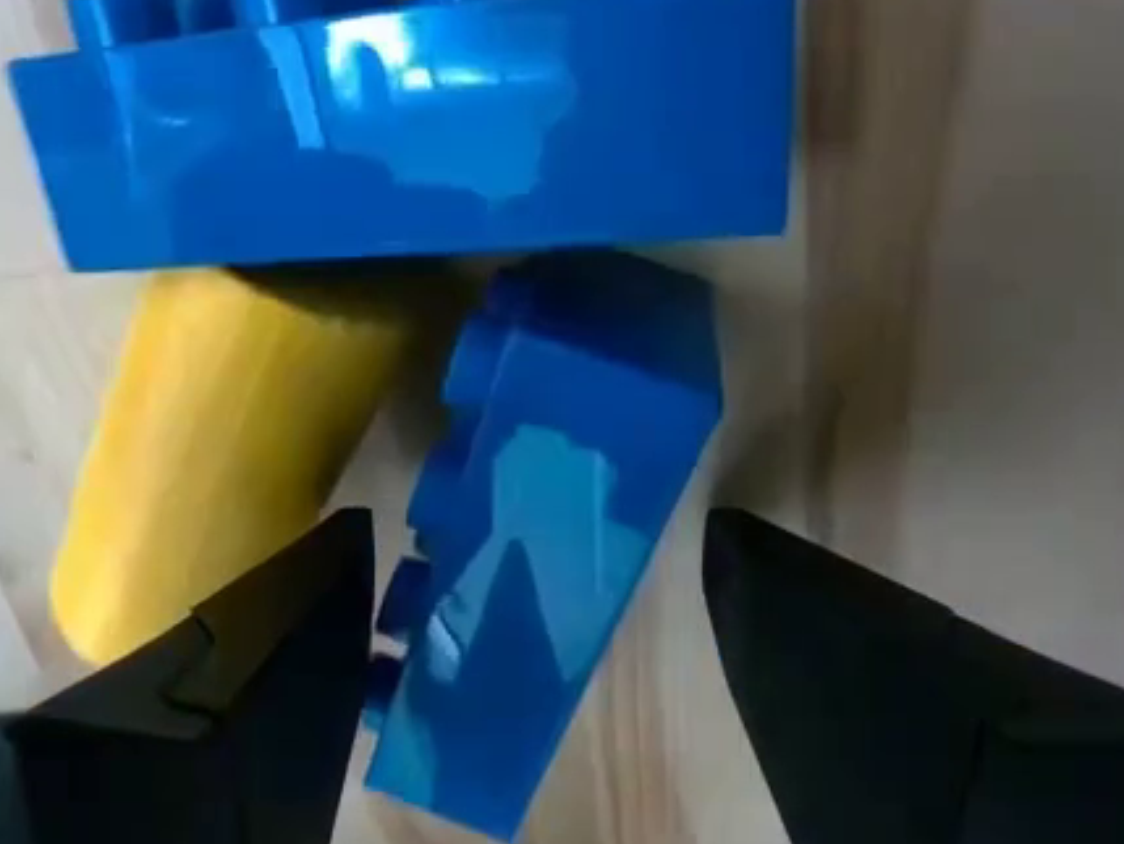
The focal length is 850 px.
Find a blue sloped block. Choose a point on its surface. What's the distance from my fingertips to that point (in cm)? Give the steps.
Where the fingertips would meet: pixel (531, 551), depth: about 11.0 cm
Blue sloped block: pixel (551, 575), depth: about 8.3 cm
Forward = object depth - fingertip depth = 8.3 - 11.0 = -2.7 cm
Right of the fingertips: about -0.1 cm
Down from the fingertips: about -0.2 cm
Distance = sqrt(forward^2 + right^2 + down^2) = sqrt((-2.7)^2 + (-0.1)^2 + (-0.2)^2) = 2.7 cm
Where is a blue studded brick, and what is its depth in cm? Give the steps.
Location: (423, 103)
Edges: (21, 118), (793, 73)
Apparent size = sqrt((793 - 21)^2 + (118 - 73)^2) = 773 px
Actual size: about 6.1 cm
Distance from the camera = focal length * actual size / apparent size = 850 * 6.1 / 773 = 6.7 cm
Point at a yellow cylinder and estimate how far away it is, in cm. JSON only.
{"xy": [210, 446], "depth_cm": 8.5}
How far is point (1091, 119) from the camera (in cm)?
8.0
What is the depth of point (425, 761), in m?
0.10
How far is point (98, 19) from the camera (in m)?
0.07
